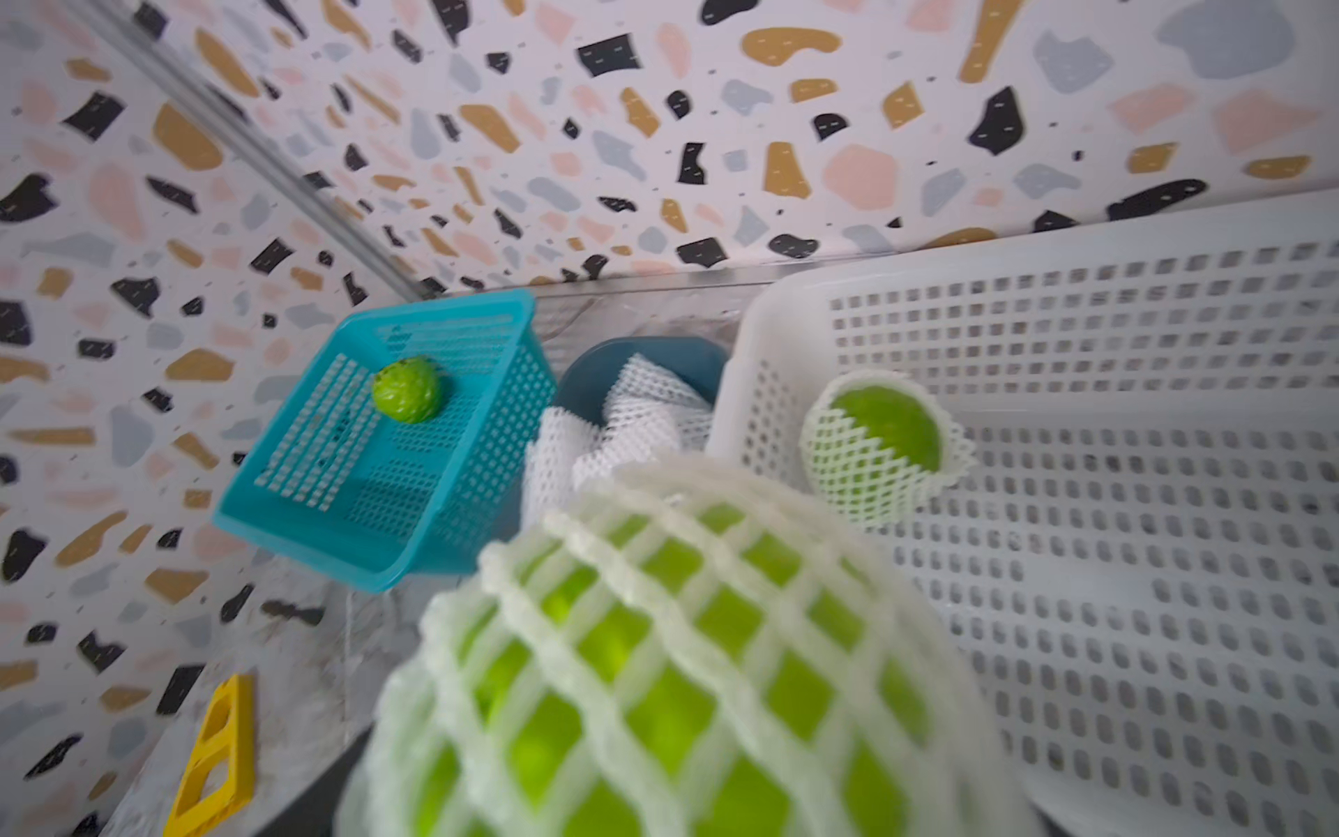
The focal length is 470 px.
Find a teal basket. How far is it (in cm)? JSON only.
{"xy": [365, 495], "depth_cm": 56.5}
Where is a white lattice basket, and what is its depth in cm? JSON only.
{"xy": [1123, 565], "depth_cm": 23.7}
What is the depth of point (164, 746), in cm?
51.0
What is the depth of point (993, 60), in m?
0.289
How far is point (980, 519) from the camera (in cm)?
27.3
